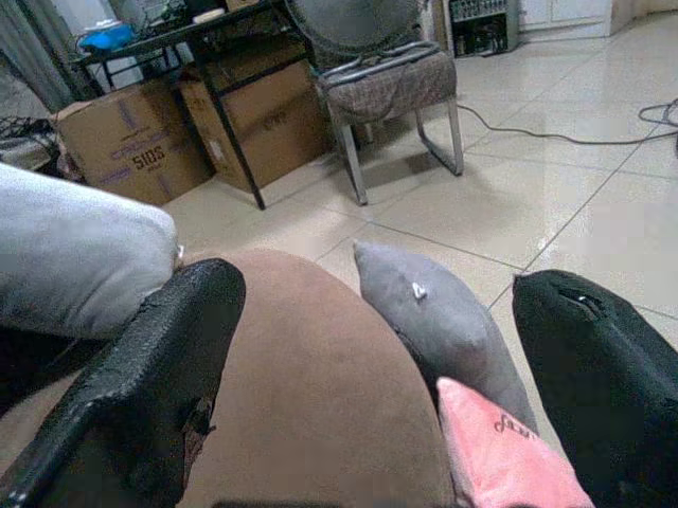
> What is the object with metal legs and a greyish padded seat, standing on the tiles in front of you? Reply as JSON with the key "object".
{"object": "chair"}
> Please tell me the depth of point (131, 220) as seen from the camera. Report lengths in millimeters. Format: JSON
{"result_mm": 628}
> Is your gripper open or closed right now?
Your gripper is open, with its two black fingers spread apart.
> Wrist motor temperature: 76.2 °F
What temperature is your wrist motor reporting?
The wrist motor is reporting 76.2 °F.
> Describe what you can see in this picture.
Cushions and a large rounded brown surface sit close to the black gripper fingers, with a chair, a table, cardboard boxes and a cable on a pale tiled floor beyond.
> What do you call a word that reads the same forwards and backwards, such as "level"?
It is called a palindrome.
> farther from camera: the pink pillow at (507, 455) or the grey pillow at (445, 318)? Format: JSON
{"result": "grey pillow"}
